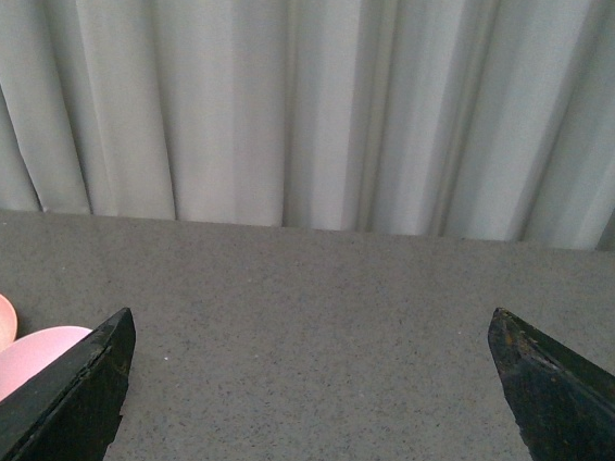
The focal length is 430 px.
How would you describe where the plate near (29, 354) is, relative to the fingers, on all three gripper axes (centimeters)? Number only. Use signs: + is left and up and forward.
=> +23.9, -25.0, +21.8
